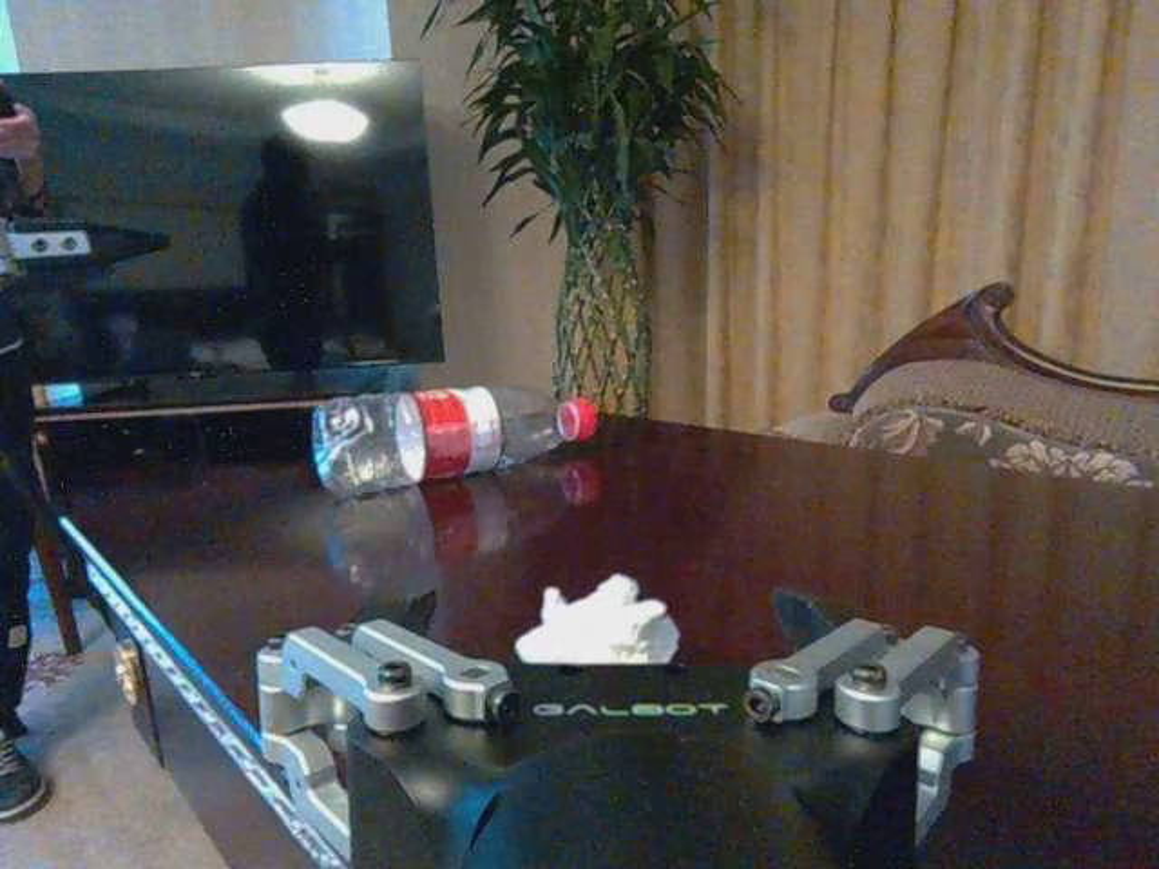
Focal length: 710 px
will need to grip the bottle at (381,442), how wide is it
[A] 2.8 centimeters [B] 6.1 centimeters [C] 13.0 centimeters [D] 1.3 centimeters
B
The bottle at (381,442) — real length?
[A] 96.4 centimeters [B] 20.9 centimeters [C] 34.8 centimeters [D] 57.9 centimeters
B
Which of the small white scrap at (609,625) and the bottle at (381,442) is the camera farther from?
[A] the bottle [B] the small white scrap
A
